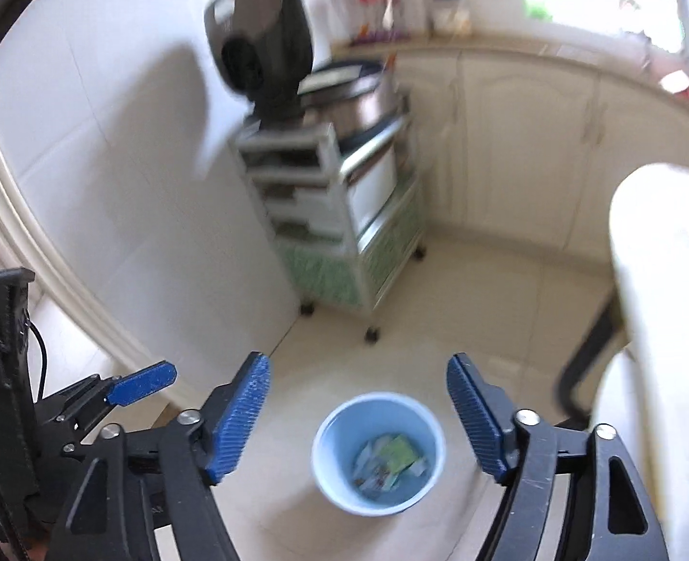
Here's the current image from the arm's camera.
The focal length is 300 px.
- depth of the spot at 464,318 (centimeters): 96.0
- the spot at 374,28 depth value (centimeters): 81.6
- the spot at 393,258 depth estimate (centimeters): 99.9
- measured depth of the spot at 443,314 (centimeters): 98.9
